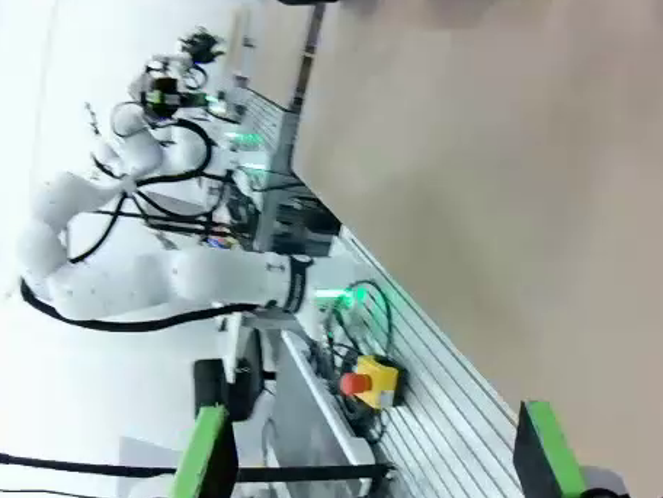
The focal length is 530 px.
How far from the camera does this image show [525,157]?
45.5cm

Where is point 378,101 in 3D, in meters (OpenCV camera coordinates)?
(0.071, -0.228, 0.790)

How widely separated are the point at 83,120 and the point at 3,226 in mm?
1127

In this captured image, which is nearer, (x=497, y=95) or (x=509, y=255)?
(x=509, y=255)

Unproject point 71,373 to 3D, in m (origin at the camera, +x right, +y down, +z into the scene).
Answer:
(-1.709, 0.793, 3.104)

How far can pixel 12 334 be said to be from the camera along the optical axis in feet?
10.648

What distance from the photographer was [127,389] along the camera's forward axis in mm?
3140

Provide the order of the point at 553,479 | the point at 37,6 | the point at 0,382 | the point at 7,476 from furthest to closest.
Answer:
the point at 37,6 > the point at 0,382 > the point at 7,476 > the point at 553,479

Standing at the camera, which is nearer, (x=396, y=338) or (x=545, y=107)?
(x=545, y=107)

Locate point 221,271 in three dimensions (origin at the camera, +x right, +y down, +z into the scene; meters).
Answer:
(-0.214, 0.043, 1.013)

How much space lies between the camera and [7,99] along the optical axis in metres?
3.637

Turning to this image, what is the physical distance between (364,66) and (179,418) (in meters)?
2.745

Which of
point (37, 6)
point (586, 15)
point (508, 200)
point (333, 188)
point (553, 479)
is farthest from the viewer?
point (37, 6)

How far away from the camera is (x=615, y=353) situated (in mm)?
333

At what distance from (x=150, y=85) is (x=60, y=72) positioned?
3.382 meters

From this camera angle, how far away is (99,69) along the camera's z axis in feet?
12.641

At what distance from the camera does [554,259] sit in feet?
1.337

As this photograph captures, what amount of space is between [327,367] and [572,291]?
0.841 m

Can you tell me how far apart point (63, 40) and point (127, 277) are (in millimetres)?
3704

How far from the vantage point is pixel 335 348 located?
3.670 ft

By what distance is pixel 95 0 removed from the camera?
12.067 ft

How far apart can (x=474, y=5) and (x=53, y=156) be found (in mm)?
4179

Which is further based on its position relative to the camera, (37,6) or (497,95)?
(37,6)
